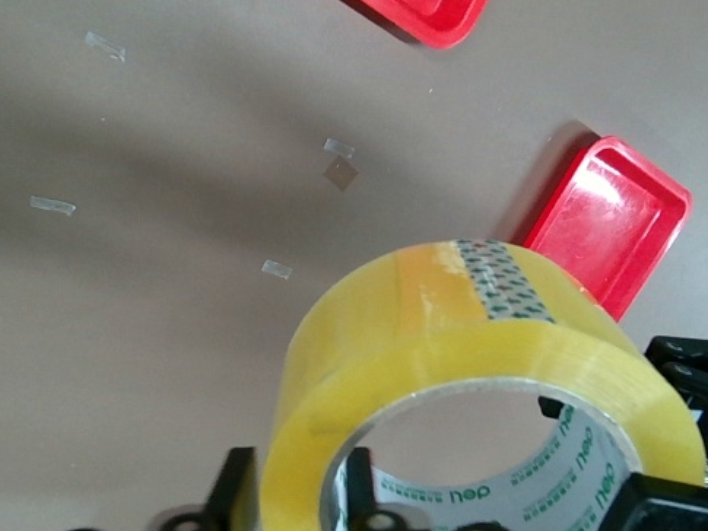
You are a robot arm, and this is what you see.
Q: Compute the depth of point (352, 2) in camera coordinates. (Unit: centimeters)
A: ~47.3 centimeters.
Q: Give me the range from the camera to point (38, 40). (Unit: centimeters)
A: ~38.0 centimeters.
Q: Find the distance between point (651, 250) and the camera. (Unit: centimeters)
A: ~80.2 centimeters.
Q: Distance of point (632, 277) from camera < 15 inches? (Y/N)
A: N.
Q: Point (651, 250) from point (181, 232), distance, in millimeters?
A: ~647 millimeters.
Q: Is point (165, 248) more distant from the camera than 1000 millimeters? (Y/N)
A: N.
